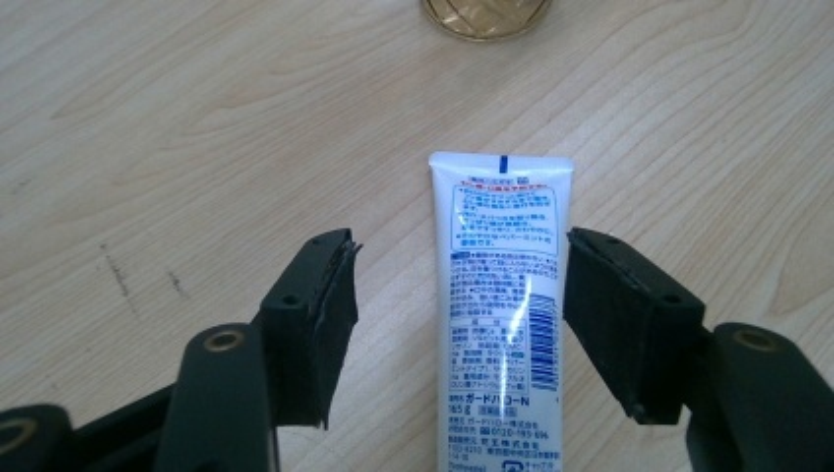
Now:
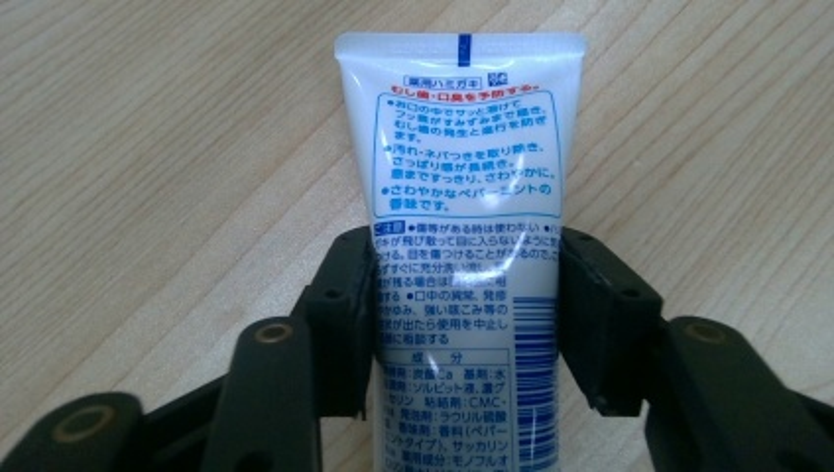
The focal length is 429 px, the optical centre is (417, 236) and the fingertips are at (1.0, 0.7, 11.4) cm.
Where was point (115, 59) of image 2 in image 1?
[293, 157]
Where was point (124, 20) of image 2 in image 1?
[302, 135]
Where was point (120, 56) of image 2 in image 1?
[297, 155]
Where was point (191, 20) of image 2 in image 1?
[341, 137]
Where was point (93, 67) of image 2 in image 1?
[280, 160]
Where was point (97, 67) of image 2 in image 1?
[282, 160]
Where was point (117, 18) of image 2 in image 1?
[297, 134]
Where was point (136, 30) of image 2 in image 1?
[308, 141]
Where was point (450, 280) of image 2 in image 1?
[494, 282]
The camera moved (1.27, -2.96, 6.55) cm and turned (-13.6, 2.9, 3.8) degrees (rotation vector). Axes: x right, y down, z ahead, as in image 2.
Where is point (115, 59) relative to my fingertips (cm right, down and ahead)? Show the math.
Same point in image 1: (293, 157)
Lens distortion: small
Without the rotation = (293, 157) rotated by (13.6, -2.9, -3.8) degrees = (250, 53)
Shift in x = 250 - 115 = 135 px
Pixels from centre = 250 - 417 = -167 px
Depth = (focal length × move right - pixels from centre × move ahead) / shift = (429 × 1.27 - (-167) × 6.55) / 135 = (544.83 - (-1093.85)) / 135 = 1638.68 / 135 = 12.1 cm
Right of the camera = (x - centre x) × depth / focal length = (115 - 417) × 12.1 / 429 = -8.5 cm
Down from the camera = (y - centre y) × depth / focal length = (59 - 236) × 12.1 / 429 = -5.0 cm
Offset = (right, down, depth) - fingertips = (-8.5, -5.0, 12.1) - (1.0, 0.7, 11.4) = (-9.5, -5.7, 0.7) cm
Between the fingers? no
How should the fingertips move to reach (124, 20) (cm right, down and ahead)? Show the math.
Same point in image 1: (302, 135)
Lens distortion: small
Without the rotation = (302, 135) rotated by (13.6, -2.9, -3.8) degrees = (256, 26)
Shift in x = 256 - 124 = 132 px
Pixels from centre = 256 - 417 = -161 px
Depth = (focal length × move right - pixels from centre × move ahead) / shift = (429 × 1.27 - (-161) × 6.55) / 132 = (544.83 - (-1054.55)) / 132 = 1599.38 / 132 = 12.1 cm
Right of the camera ≈ -8.4 cm
Down from the camera ≈ -6.2 cm
Offset = (right, down, depth) - fingertips = (-8.4, -6.2, 12.1) - (1.0, 0.7, 11.4) = (-9.4, -6.9, 0.7) cm
Between the fingers? no
